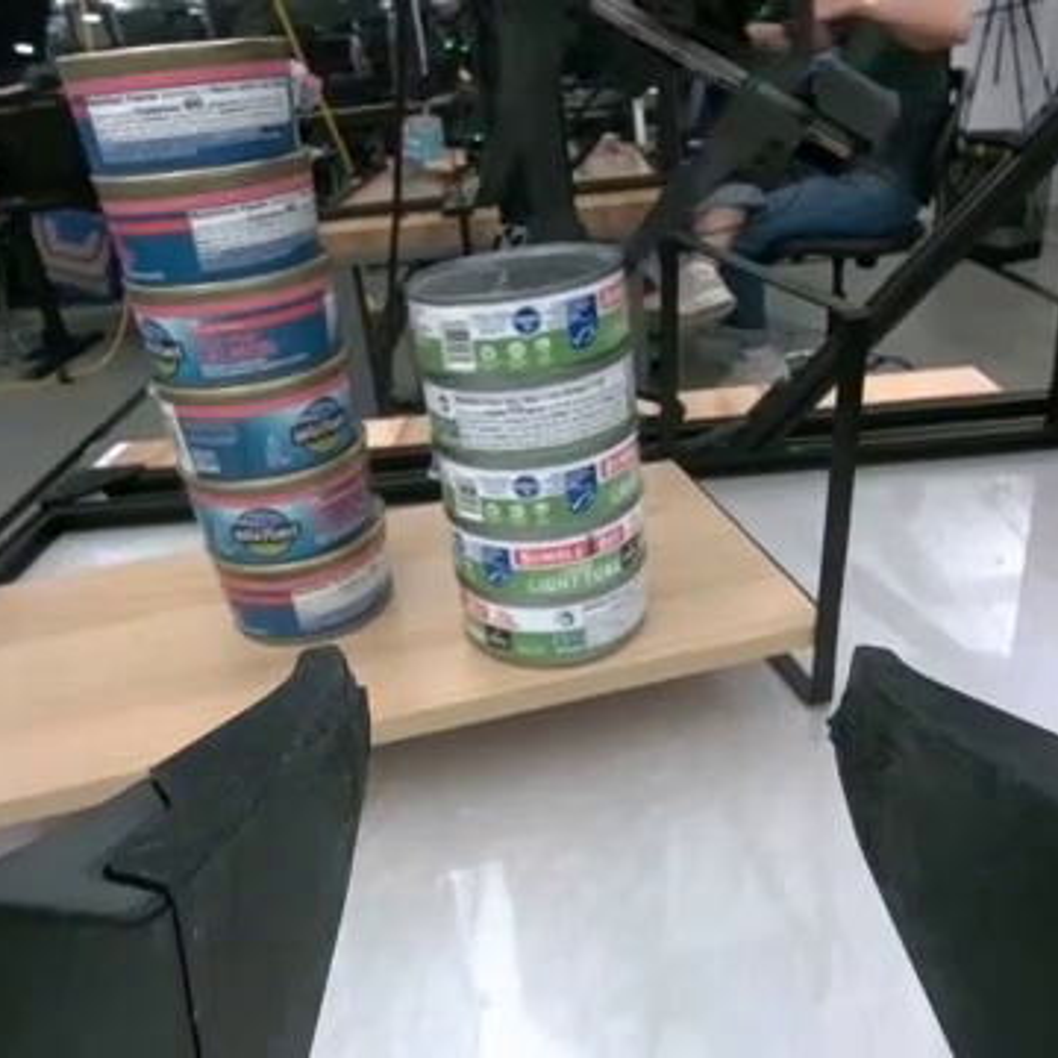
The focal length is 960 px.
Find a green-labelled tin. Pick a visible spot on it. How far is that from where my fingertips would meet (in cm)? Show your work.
Where the fingertips would meet: pixel (599, 704), depth ≈ 11.0 cm
Green-labelled tin: pixel (518, 310), depth ≈ 32.6 cm
Ahead = object depth - fingertip depth = 32.6 - 11.0 = 21.6 cm
Right of the fingertips ≈ -0.8 cm
Down from the fingertips ≈ -9.7 cm
Total distance = sqrt(ahead^2 + right^2 + down^2) = sqrt(21.6^2 + (-0.8)^2 + (-9.7)^2) = 23.7 cm
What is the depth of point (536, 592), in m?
0.381
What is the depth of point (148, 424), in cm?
317.5
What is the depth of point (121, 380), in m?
3.662
